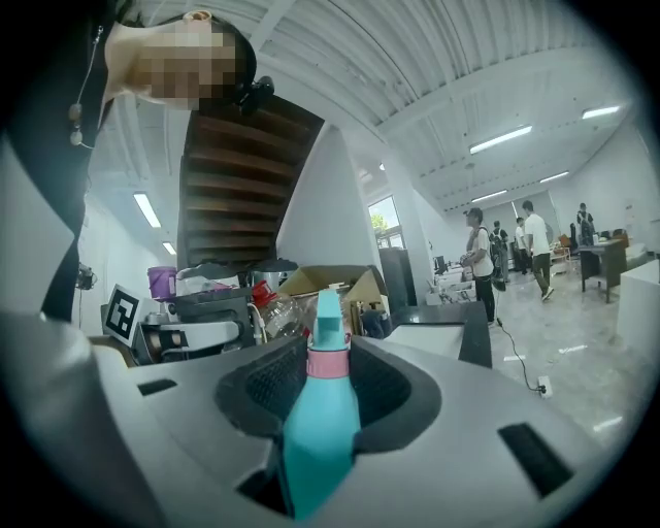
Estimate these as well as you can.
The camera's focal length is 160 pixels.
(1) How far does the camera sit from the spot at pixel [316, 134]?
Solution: Around 1.37 m
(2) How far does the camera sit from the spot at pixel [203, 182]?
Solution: Around 1.19 m
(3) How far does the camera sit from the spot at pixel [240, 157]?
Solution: Around 1.25 m
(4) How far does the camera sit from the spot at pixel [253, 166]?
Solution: Around 1.34 m
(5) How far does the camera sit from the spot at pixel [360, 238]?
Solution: Around 1.29 m
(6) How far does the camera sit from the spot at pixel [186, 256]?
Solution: Around 1.54 m
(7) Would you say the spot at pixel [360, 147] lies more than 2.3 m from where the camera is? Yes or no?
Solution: No
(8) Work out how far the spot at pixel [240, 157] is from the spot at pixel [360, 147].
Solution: Around 1.36 m
